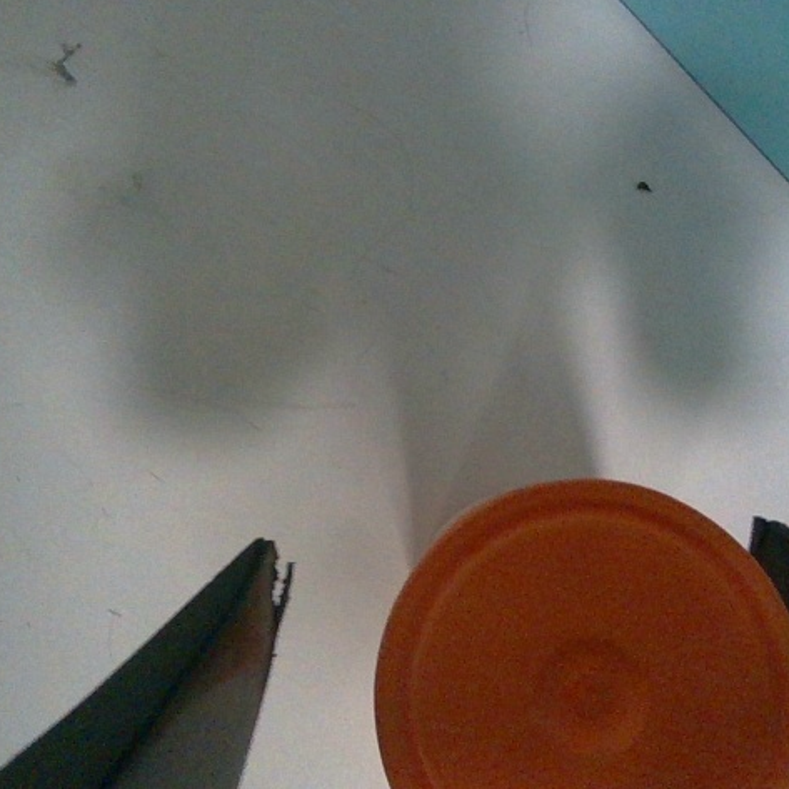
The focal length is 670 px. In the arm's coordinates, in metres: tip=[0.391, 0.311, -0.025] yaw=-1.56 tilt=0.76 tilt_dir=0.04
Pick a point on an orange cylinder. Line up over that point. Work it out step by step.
Orange cylinder: at (591, 658)
Spot straight below the gripper: (484, 545)
Offset right in the picture ≈ 0.010 m
Offset up in the picture ≈ -0.011 m
Picture right, in the arm's axes = (cos(yaw), sin(yaw)) = (cos(-1.56), sin(-1.56)) = (0.011, -1.000)
Picture up, in the arm's axes = (-sin(yaw), cos(yaw)) = (1.000, 0.011)
Move = offset right · picture right + offset up · picture up = 0.010 · (0.011, -1.000) + (-0.011) · (1.000, 0.011) = (-0.011, -0.010) m
Goal = tip + move = (0.391, 0.311) + (-0.011, -0.010) = (0.380, 0.301) m
Distance to move = √((-0.011)² + (-0.010)²) = 0.015 m
Lined up before the move (within 0.02 m)? 0.015 < 0.02, so yes
